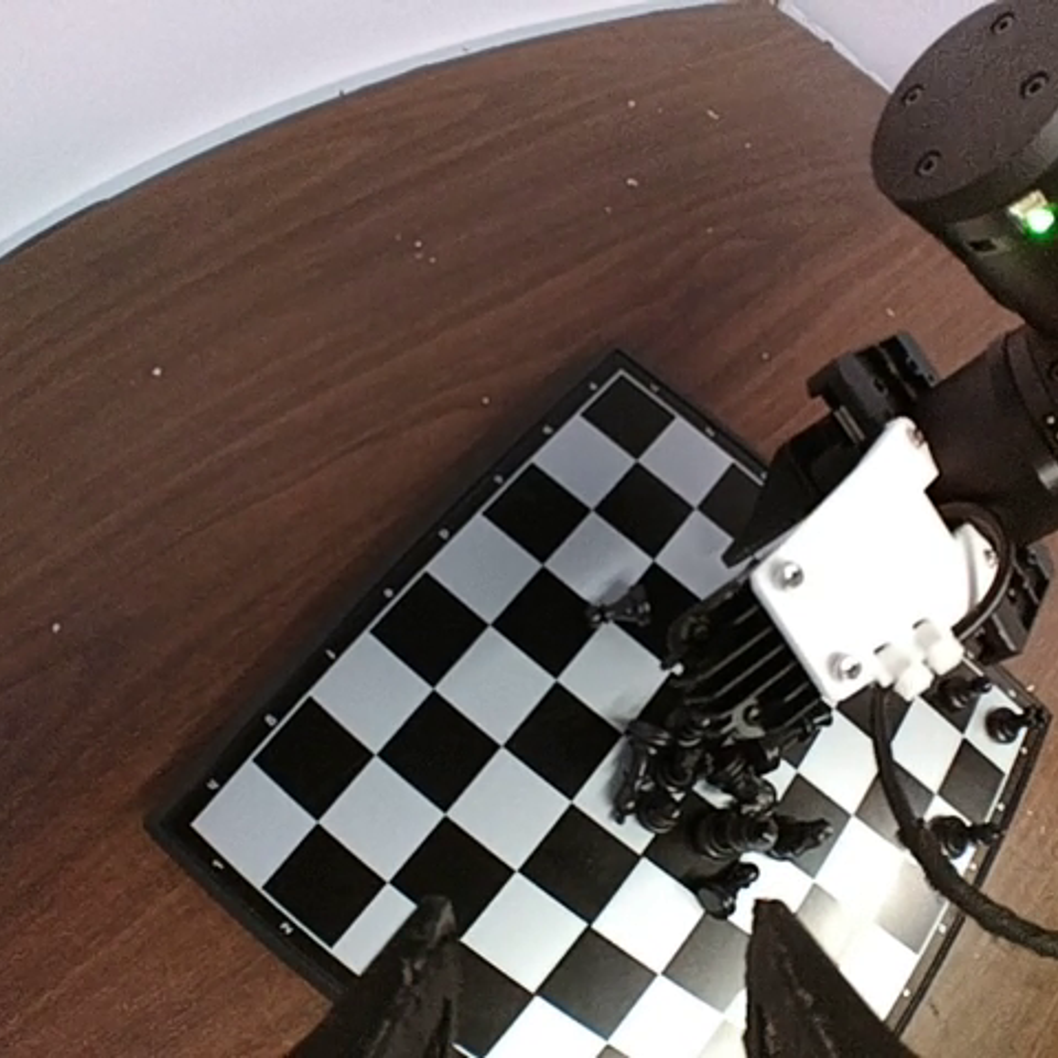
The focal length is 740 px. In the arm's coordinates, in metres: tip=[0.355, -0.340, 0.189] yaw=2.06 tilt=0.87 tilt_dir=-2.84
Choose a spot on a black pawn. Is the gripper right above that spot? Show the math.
Black pawn: pixel (717, 893)
Where the gripper would land: (502, 892)
Gap right in the image ≈ 0.074 m
Gap up in the image ≈ -0.001 m
Image right, in the arm's axes = (cos(yaw), sin(yaw)) = (cos(2.06), sin(2.06)) = (-0.470, 0.883)
Image up, in the arm's axes = (-sin(yaw), cos(yaw)) = (-0.883, -0.470)
Move = gap right × image right + gap up × image up = 0.074 × (-0.470, 0.883) + (-0.001) × (-0.883, -0.470) = (-0.034, 0.066) m
Goal = tip + move = (0.355, -0.340) + (-0.034, 0.066) = (0.321, -0.274) m
Distance to move = √((-0.034)² + 0.066²) = 0.074 m
Lined up (within 0.02 m)? 0.074 ≥ 0.02, so no
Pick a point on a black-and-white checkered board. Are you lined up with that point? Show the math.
Black-and-white checkered board: pixel (437, 750)
Where the gripper would land: (502, 892)
Gap right in the image ≈ -0.025 m
Gap up in the image ≈ 0.049 m
Image right, in the arm's axes = (cos(yaw), sin(yaw)) = (cos(2.06), sin(2.06)) = (-0.470, 0.883)
Image up, in the arm's axes = (-sin(yaw), cos(yaw)) = (-0.883, -0.470)
Move = gap right × image right + gap up × image up = -0.025 × (-0.470, 0.883) + 0.049 × (-0.883, -0.470) = (-0.032, -0.045) m
Goal = tip + move = (0.355, -0.340) + (-0.032, -0.045) = (0.323, -0.385) m
Distance to move = √((-0.032)² + (-0.045)²) = 0.055 m
Lined up (within 0.02 m)? 0.055 ≥ 0.02, so no
